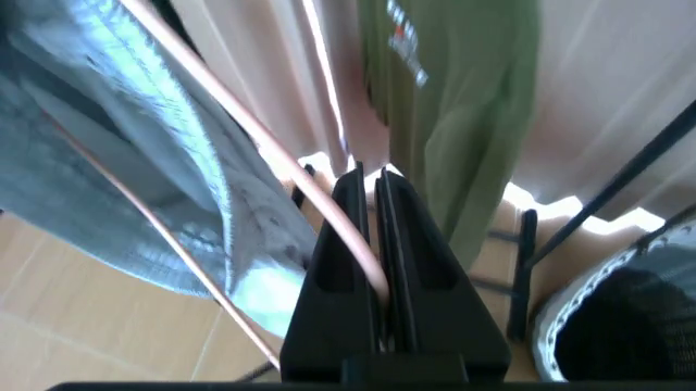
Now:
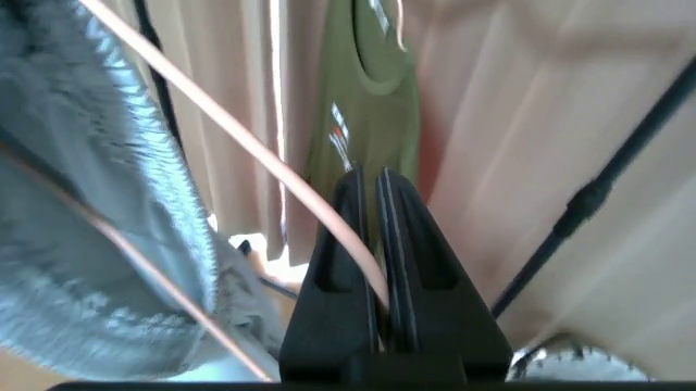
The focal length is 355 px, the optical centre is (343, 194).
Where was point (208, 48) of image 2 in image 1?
out of view
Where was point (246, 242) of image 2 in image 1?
[308, 165]
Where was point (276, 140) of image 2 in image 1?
[316, 51]
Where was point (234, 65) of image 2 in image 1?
out of view
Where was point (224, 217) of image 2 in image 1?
[280, 146]
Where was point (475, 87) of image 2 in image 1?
out of view
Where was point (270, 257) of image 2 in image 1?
[335, 175]
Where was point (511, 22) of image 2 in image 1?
out of view
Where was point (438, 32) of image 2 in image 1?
out of view
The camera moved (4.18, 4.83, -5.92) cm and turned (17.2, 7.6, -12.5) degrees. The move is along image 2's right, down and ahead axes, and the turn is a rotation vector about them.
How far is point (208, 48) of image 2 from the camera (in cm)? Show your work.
Match in image 1: out of view, so can't triangulate
Depth ≈ 68.2 cm
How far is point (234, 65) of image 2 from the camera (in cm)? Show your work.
Match in image 1: out of view, so can't triangulate
Depth ≈ 71.1 cm
